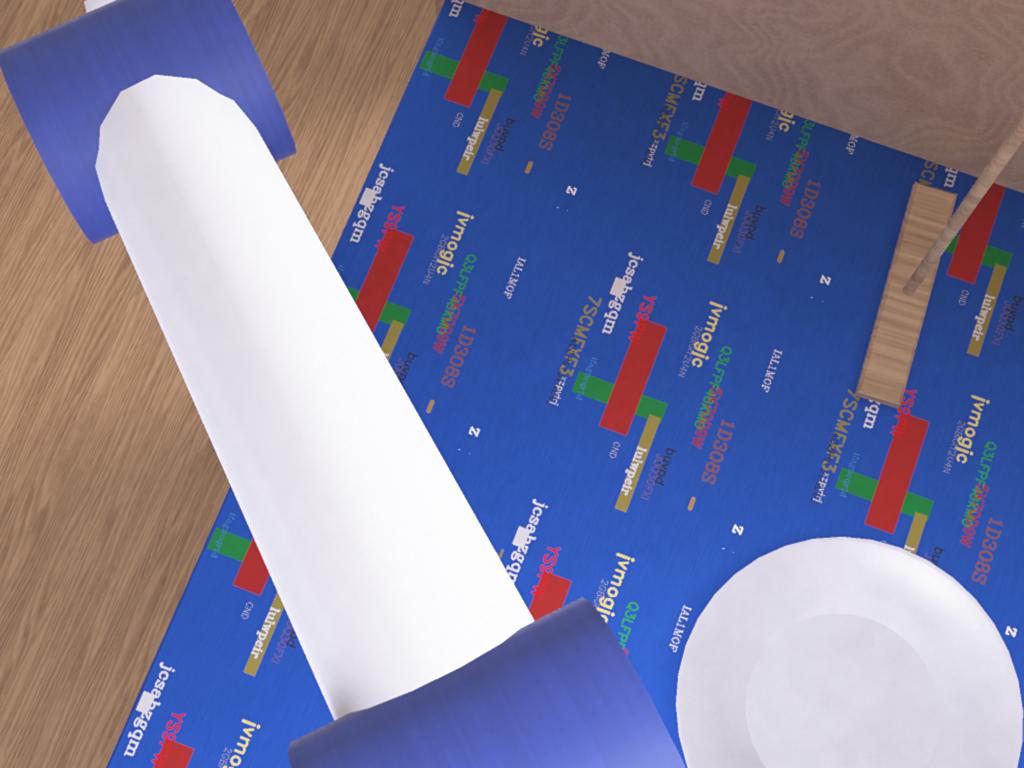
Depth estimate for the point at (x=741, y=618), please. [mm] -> 1030 mm
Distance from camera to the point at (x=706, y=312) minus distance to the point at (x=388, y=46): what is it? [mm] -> -1065 mm
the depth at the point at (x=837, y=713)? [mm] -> 1023 mm
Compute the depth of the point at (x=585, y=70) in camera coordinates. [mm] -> 1153 mm
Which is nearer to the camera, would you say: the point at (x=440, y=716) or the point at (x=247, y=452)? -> the point at (x=440, y=716)
